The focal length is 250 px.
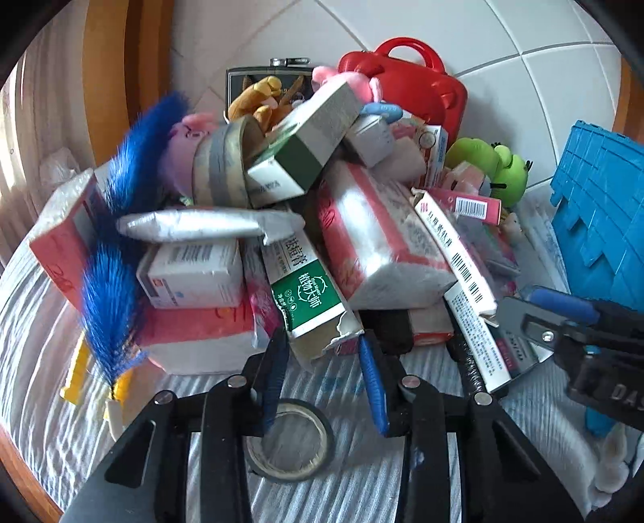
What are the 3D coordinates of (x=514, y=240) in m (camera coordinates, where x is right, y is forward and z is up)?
(0.314, 0.307, 0.051)

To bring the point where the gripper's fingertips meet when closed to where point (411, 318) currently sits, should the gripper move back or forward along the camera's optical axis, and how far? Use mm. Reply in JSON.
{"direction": "forward", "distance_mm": 51}

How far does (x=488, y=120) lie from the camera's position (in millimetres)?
468

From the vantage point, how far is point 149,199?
5.81 inches

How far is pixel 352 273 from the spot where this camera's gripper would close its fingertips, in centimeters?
4.2

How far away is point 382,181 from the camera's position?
0.628 ft

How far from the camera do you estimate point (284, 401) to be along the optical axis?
0.485 feet

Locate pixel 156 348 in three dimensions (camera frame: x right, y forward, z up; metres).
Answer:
(-0.099, 0.120, -0.046)

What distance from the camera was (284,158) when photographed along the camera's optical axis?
14.4cm

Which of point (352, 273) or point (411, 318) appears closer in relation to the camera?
point (352, 273)

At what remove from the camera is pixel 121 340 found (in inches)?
4.09

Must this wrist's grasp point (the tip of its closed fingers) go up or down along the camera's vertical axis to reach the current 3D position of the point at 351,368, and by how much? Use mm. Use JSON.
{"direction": "down", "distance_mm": 36}

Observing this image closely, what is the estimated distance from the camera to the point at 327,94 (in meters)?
0.179

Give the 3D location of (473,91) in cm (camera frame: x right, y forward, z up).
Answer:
(40.5, 42.7, 47.7)

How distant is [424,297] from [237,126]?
0.195 metres

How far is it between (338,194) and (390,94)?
1.239 ft

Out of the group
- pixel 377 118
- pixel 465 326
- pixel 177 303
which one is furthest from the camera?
pixel 377 118

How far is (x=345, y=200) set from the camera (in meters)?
0.165

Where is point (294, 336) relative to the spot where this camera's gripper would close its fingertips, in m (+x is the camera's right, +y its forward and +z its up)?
(-0.012, -0.018, 0.005)

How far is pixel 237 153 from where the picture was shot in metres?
0.158

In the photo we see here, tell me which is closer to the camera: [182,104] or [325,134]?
[325,134]

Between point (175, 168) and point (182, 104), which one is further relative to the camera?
point (182, 104)

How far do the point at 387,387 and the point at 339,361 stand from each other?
0.105 meters

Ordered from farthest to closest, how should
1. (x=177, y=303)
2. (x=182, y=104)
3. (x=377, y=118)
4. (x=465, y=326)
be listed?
(x=182, y=104) → (x=377, y=118) → (x=465, y=326) → (x=177, y=303)

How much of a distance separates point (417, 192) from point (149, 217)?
0.185 meters

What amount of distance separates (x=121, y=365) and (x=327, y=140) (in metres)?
0.206

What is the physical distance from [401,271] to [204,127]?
215mm
